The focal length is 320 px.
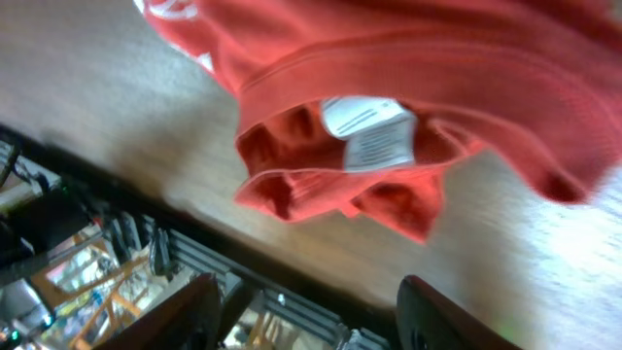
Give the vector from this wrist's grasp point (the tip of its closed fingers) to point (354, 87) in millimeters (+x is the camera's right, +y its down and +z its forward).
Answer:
(21, -73, 46)

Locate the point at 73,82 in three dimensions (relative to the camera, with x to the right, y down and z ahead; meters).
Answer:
(-0.241, -0.094, 0.321)

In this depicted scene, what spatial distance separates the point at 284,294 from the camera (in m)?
0.316

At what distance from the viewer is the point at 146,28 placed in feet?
0.805

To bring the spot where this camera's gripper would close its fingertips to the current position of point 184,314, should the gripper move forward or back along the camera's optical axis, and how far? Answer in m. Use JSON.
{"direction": "back", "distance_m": 0.025}

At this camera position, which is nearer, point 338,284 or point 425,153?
point 425,153

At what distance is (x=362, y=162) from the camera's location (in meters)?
0.147

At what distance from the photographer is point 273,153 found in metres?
0.182

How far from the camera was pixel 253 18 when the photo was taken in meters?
0.167

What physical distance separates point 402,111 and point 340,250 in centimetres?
16.7

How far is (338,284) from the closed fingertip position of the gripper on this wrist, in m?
0.220

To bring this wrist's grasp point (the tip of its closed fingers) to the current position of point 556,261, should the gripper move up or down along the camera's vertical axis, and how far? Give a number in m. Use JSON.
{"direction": "down", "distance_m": 0.020}

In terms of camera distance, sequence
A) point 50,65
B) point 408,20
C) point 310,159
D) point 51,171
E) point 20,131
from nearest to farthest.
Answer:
point 408,20, point 310,159, point 50,65, point 51,171, point 20,131

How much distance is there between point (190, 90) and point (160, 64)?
0.108 ft

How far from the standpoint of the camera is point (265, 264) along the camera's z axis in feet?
1.084

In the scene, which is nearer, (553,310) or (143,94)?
(553,310)

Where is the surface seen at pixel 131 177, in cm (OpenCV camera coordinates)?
(-20.6, 0.4, 36.5)

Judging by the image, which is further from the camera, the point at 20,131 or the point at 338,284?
the point at 20,131

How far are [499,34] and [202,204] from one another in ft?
0.960

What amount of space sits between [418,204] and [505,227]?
7.2 cm

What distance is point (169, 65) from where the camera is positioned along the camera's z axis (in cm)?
25.4

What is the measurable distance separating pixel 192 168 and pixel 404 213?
21.4 centimetres

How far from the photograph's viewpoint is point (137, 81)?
0.280 meters

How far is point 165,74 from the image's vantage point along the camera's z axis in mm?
260

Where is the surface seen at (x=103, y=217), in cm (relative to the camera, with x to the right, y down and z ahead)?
(-24.8, 5.3, 37.9)

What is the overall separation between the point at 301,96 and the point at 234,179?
156mm

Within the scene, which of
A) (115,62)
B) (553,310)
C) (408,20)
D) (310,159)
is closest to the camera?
(408,20)
